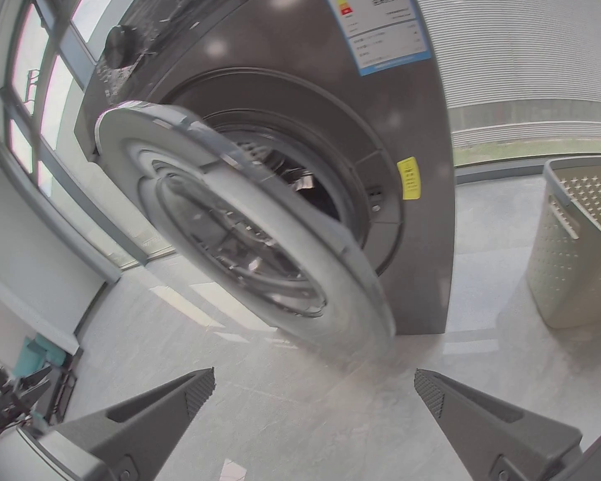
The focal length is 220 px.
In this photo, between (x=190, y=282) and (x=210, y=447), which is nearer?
(x=210, y=447)

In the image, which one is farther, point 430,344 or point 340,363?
point 340,363

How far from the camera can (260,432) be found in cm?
48.9

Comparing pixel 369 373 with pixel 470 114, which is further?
pixel 470 114

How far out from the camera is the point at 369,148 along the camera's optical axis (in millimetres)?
221

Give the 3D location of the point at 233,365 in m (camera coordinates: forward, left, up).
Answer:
(0.718, 0.261, -0.470)

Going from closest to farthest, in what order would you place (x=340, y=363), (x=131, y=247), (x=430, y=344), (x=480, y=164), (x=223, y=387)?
1. (x=430, y=344)
2. (x=340, y=363)
3. (x=223, y=387)
4. (x=480, y=164)
5. (x=131, y=247)

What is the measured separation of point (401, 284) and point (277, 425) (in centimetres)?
54.0

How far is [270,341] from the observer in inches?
28.68

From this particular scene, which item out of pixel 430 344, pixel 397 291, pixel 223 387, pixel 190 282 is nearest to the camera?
pixel 397 291

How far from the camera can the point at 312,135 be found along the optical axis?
23.4 centimetres

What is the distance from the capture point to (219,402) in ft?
2.038

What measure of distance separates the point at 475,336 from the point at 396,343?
218 millimetres

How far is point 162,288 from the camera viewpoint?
1.555 metres

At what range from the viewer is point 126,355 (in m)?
1.139

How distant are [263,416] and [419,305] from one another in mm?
559

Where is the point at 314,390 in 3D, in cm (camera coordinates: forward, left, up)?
(53.0, -3.7, -43.0)

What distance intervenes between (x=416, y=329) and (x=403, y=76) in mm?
533

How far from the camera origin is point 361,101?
0.186 metres

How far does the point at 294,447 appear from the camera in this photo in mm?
424

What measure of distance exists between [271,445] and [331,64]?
80.2 centimetres

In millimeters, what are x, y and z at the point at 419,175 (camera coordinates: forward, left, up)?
(218, -132, 76)

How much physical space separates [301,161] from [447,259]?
0.258m
